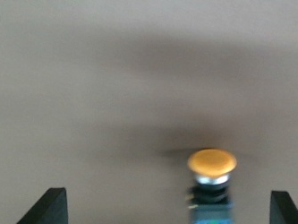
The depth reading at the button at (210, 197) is 297 mm.
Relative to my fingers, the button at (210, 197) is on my right.
